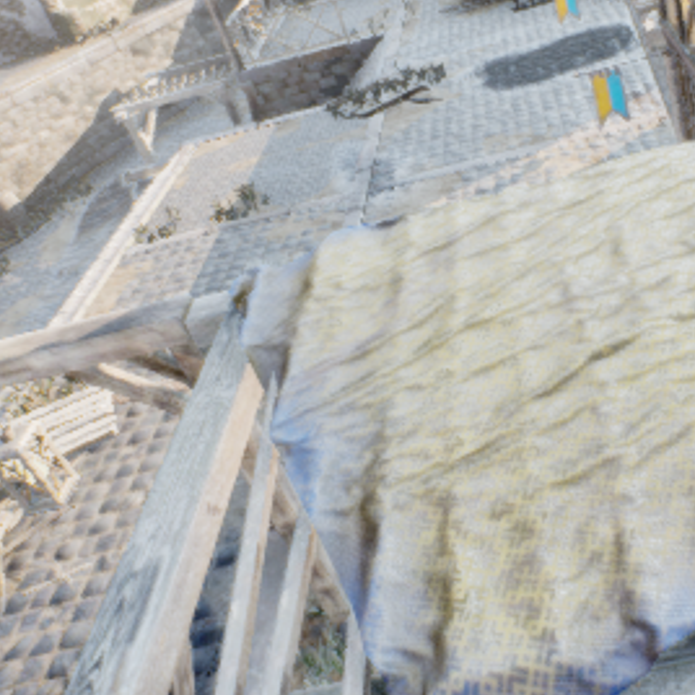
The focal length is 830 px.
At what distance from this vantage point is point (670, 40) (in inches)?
238

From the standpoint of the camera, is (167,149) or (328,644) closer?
(328,644)

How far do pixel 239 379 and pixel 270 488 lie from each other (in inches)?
32.2

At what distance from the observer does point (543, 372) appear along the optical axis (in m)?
3.35

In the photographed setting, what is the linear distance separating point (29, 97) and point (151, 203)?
1539 cm

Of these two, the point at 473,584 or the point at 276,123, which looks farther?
the point at 276,123

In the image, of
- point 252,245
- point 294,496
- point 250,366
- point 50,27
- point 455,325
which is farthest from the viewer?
point 50,27

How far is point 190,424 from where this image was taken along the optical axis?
13.6 ft

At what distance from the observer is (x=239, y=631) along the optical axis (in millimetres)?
3036

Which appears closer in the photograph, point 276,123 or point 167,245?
point 167,245

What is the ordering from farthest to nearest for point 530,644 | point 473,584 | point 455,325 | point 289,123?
point 289,123, point 455,325, point 473,584, point 530,644

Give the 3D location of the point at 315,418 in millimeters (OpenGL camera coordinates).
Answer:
(-107, -289, -3669)

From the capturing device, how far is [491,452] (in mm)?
3111

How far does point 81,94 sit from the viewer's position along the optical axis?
98.3 feet

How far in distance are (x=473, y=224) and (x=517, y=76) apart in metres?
11.8

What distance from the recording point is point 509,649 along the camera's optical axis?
8.07 feet

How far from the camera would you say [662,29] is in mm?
6277

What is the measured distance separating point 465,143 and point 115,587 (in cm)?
1118

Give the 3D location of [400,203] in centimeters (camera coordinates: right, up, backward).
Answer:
(85, 218, -1241)

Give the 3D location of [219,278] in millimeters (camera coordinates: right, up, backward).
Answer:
(-1724, 1033, -12444)

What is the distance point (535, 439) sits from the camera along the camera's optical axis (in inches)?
121

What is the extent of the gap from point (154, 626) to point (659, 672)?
1762 millimetres

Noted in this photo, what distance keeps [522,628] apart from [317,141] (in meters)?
14.2
